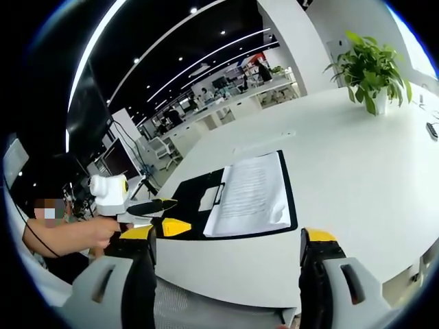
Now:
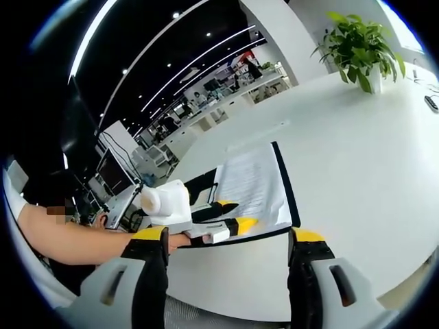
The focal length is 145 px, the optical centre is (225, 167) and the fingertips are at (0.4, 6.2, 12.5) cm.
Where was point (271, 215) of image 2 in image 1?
[273, 215]
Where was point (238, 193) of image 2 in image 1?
[243, 194]
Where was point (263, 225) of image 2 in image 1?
[264, 224]
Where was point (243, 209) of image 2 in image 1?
[247, 208]
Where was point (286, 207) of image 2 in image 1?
[286, 209]
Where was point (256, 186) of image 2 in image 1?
[260, 189]
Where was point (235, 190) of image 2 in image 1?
[241, 191]
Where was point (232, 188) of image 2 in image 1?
[238, 188]
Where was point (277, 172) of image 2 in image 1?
[280, 178]
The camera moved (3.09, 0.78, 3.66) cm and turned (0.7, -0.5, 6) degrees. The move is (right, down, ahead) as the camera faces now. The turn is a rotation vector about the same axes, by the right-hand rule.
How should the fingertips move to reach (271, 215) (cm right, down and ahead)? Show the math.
Match in image 1: (273, 215)
Lens distortion: small
With the camera's turn undone = (273, 215) rotated by (-0.7, 0.5, -6) degrees = (279, 212)
Disparity in x = 279 − 271 = 8 px, too small to triangulate
Depth by eye ≈ 24.6 cm
Right of the camera ≈ 8.5 cm
Down from the camera ≈ 8.9 cm
Offset = (right, down, depth) − fingertips = (8.5, 8.9, 24.6) − (0.4, 6.2, 12.5) = (8.1, 2.7, 12.1) cm
Would the fingertips close on that exact spot? no
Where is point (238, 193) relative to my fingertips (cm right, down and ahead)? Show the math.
Match in image 1: (243, 194)
Lens distortion: small
With the camera's turn undone = (243, 194) rotated by (-0.7, 0.5, -6) degrees = (247, 194)
Disparity in x = 247 − 238 = 9 px, too small to triangulate
Depth by eye ≈ 35.4 cm
Right of the camera ≈ 3.2 cm
Down from the camera ≈ 6.5 cm
Offset = (right, down, depth) − fingertips = (3.2, 6.5, 35.4) − (0.4, 6.2, 12.5) = (2.8, 0.3, 22.9) cm
Would the fingertips close on that exact spot? no
